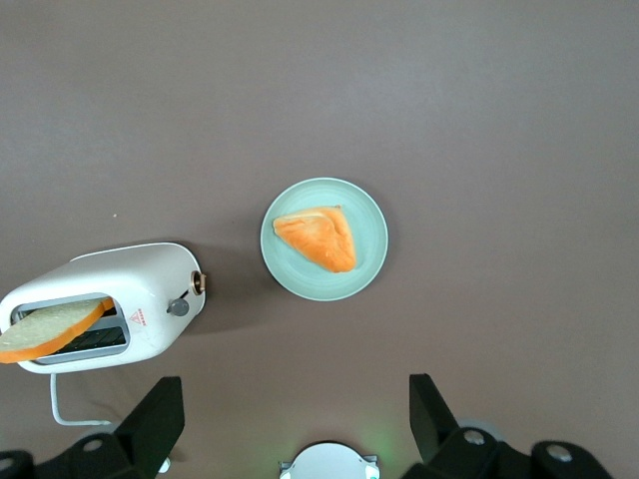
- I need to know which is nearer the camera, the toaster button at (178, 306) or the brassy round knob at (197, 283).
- Should be the toaster button.
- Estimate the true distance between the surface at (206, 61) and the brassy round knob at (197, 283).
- About 33.7 cm.
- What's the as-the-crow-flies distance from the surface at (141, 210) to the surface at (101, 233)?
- Just about 8.1 cm.
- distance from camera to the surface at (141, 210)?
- Its depth is about 62.1 cm.
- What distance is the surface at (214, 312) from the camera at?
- Approximately 66.2 cm.
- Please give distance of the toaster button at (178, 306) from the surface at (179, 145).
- It's about 25.6 cm.
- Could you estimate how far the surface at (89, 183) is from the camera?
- Looks like 61.2 cm.
